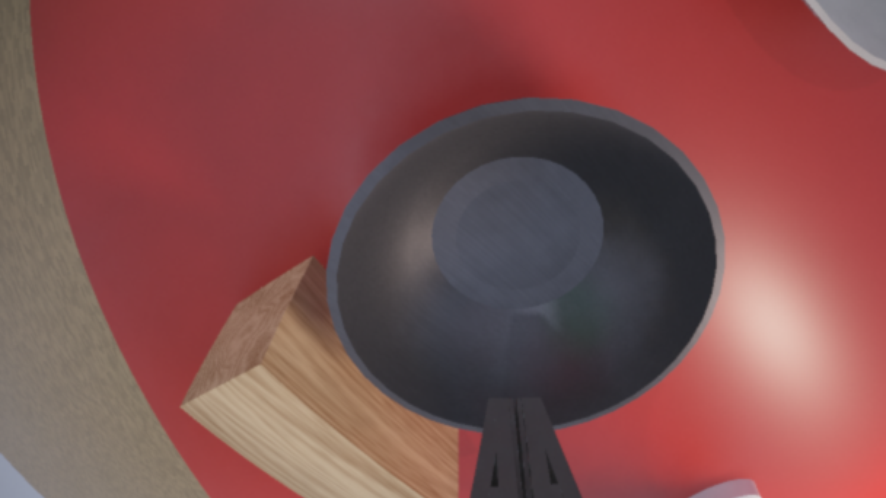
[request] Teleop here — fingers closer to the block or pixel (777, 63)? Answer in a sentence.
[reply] The answer is the block.
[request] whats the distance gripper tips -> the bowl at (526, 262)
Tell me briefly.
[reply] About 3.1in from the bowl at (526, 262).
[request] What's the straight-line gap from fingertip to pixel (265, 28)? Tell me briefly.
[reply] About 5.5in.
